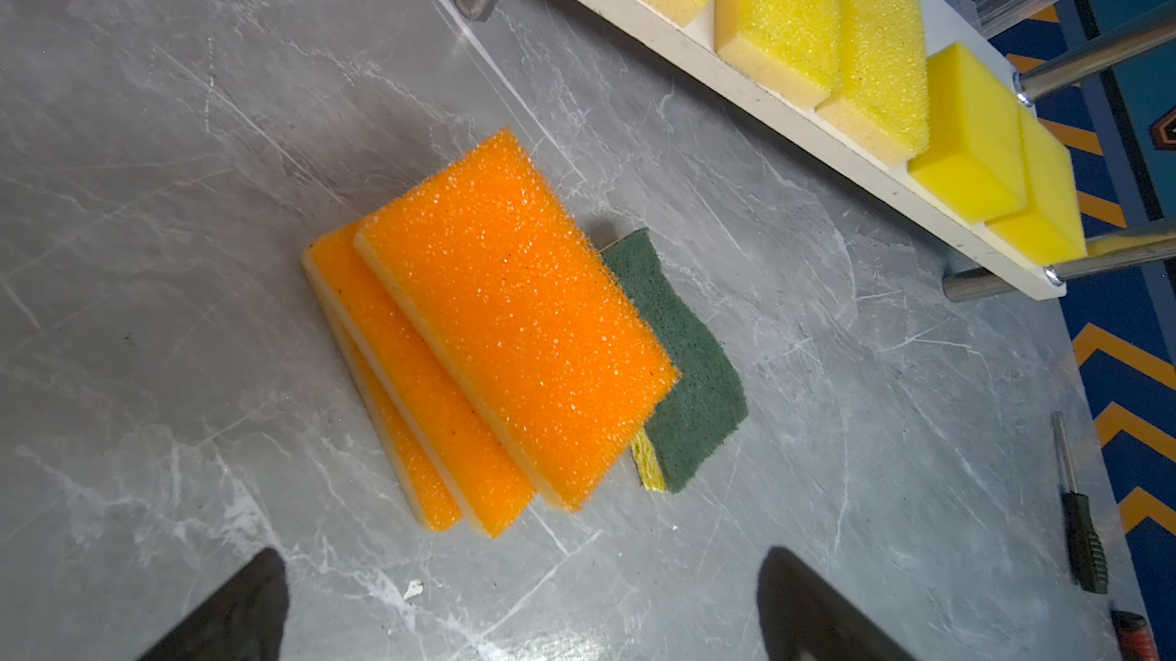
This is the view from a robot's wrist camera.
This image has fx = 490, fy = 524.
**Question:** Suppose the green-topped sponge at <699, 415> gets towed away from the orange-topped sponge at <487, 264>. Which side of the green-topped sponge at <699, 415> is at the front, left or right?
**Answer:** Right

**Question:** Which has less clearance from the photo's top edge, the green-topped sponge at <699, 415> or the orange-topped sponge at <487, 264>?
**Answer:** The orange-topped sponge

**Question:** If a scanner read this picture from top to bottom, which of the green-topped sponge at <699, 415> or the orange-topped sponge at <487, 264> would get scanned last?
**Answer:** The green-topped sponge

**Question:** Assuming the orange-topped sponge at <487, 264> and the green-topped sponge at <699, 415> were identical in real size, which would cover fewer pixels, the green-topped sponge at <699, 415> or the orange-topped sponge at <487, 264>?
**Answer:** The green-topped sponge

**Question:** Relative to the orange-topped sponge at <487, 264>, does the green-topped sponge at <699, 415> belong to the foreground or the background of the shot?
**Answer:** The background

